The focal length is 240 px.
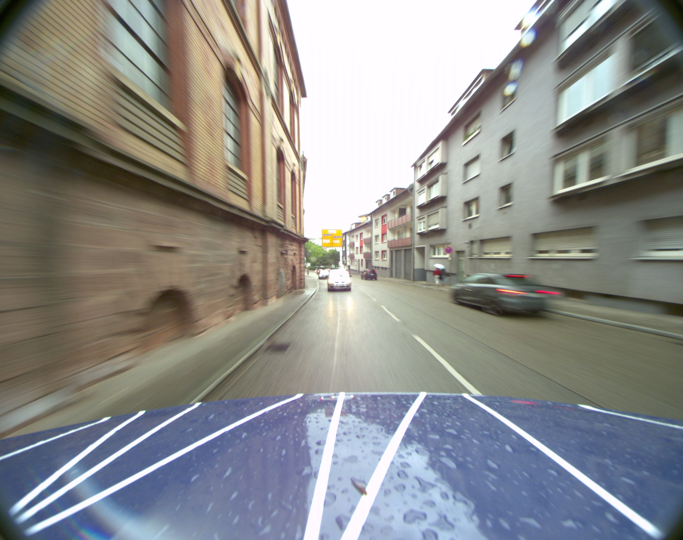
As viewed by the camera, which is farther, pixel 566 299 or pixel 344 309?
pixel 344 309

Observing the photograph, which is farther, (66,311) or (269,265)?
(269,265)

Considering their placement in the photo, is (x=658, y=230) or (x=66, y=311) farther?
(x=658, y=230)

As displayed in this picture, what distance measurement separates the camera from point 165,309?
4.68 meters

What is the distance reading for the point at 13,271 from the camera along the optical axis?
2161 millimetres

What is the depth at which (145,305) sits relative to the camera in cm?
376

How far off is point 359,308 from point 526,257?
29.4 feet

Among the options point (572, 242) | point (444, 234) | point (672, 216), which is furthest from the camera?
point (444, 234)

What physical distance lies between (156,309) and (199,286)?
38.1 inches

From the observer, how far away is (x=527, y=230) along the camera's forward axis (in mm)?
11798

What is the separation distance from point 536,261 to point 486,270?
12.6 ft

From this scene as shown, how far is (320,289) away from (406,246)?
567 inches

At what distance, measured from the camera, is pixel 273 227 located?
9131 millimetres

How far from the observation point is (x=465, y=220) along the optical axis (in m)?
17.4

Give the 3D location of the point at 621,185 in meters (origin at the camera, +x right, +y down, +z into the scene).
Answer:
(8.68, -2.71, 7.46)

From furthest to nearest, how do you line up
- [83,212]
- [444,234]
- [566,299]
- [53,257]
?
[444,234]
[566,299]
[83,212]
[53,257]

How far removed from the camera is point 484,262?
50.2 feet

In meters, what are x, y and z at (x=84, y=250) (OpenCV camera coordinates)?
(-3.16, -0.28, 2.94)

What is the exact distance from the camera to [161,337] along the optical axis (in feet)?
15.0

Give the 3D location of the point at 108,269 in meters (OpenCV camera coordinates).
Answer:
(-3.16, -0.05, 3.24)

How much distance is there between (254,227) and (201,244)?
2927 millimetres

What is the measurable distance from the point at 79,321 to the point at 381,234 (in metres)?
37.9

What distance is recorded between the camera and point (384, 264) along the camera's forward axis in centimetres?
3808
